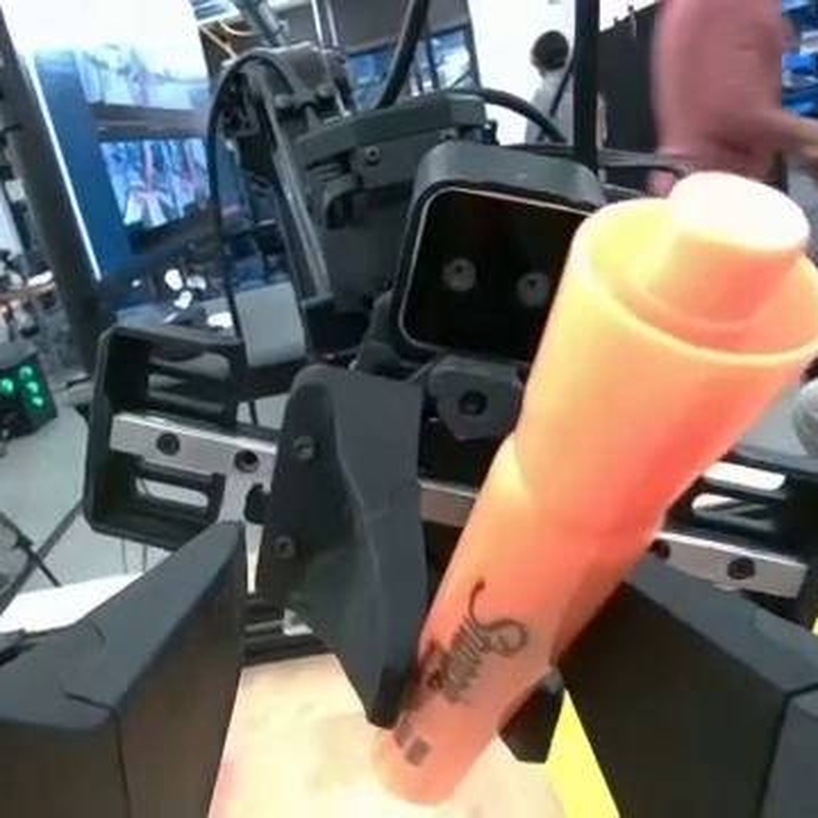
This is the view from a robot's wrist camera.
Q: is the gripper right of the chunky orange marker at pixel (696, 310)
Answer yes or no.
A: No.
